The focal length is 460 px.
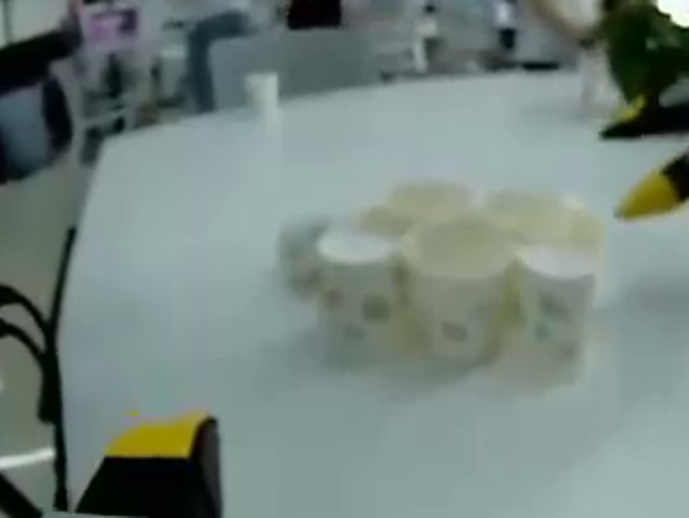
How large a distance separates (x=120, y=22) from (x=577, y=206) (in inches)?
117.98

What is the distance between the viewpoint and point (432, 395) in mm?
292

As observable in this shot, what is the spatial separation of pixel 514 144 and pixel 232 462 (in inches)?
25.83

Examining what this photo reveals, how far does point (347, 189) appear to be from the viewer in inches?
23.09

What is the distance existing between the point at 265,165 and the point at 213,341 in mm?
387

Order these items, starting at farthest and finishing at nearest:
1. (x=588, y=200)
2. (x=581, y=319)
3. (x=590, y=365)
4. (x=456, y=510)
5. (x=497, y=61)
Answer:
(x=497, y=61) > (x=588, y=200) > (x=590, y=365) > (x=581, y=319) > (x=456, y=510)

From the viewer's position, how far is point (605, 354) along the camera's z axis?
11.66 inches

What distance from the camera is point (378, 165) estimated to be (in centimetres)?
65.1

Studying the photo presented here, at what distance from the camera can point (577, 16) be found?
4.361ft

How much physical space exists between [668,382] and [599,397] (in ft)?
0.190

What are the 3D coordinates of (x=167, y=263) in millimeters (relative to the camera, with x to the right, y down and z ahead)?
(-189, 7, 466)

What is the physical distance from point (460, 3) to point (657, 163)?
99.57 inches

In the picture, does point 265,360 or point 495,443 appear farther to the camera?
point 265,360

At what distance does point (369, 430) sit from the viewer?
0.901 ft

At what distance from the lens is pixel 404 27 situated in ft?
9.260

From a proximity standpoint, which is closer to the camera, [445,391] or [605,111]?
[445,391]

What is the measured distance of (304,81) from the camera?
3.656ft

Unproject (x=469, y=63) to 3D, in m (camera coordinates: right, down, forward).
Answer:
(0.679, -1.118, 2.408)

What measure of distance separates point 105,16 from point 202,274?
2.780m

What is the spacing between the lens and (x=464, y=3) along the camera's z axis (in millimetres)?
2623

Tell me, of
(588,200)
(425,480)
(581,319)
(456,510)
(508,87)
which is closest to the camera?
(456,510)

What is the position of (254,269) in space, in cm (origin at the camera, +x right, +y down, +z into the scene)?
(-8.7, 1.1, 44.2)
